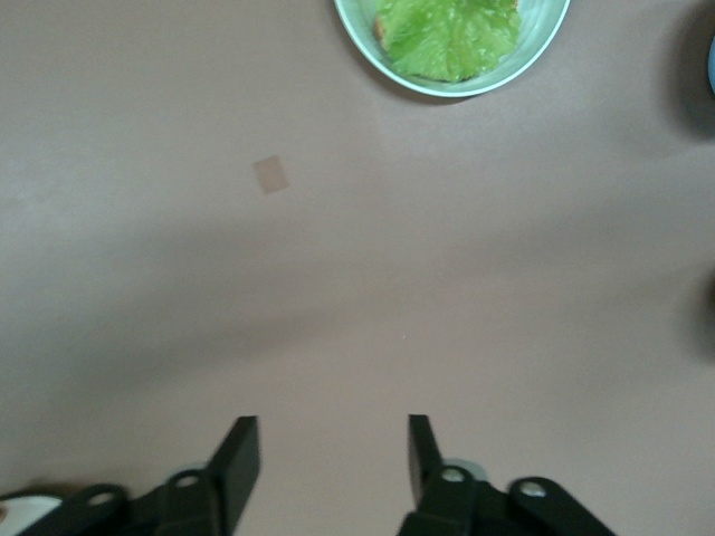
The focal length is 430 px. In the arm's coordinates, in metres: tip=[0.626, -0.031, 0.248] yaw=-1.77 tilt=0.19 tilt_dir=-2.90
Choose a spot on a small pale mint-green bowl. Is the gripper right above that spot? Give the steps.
Small pale mint-green bowl: pixel (532, 32)
Where the gripper would land: (327, 269)
Offset right in the picture ≈ 0.180 m
Offset up in the picture ≈ 0.202 m
Picture right, in the arm's axes = (cos(yaw), sin(yaw)) = (cos(-1.77), sin(-1.77)) = (-0.198, -0.980)
Picture up, in the arm's axes = (-sin(yaw), cos(yaw)) = (0.980, -0.198)
Move = offset right * picture right + offset up * picture up = 0.180 * (-0.198, -0.980) + 0.202 * (0.980, -0.198) = (0.162, -0.216) m
Goal = tip + move = (0.626, -0.031) + (0.162, -0.216) = (0.788, -0.247) m
Length of the move = sqrt(0.162^2 + (-0.216)^2) = 0.270 m
Lined up (within 0.02 m)? 0.270 >= 0.02, so no
